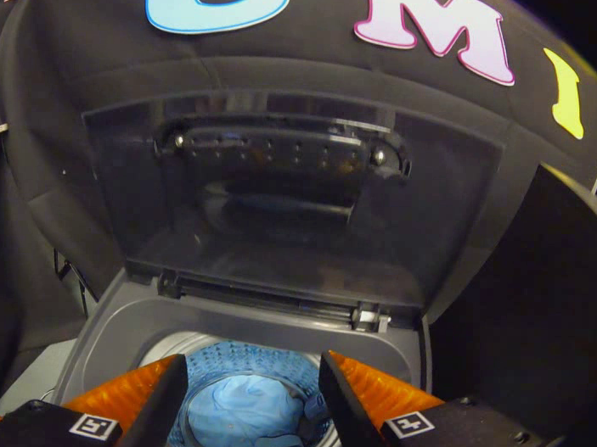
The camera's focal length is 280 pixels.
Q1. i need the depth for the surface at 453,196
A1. 19.6 centimetres

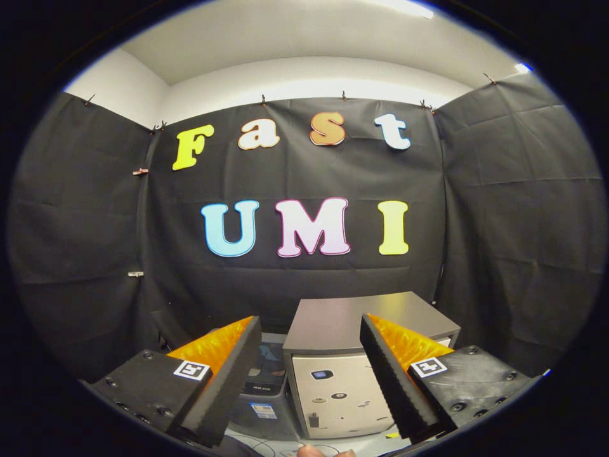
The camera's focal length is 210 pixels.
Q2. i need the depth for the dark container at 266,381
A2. 43.9 centimetres

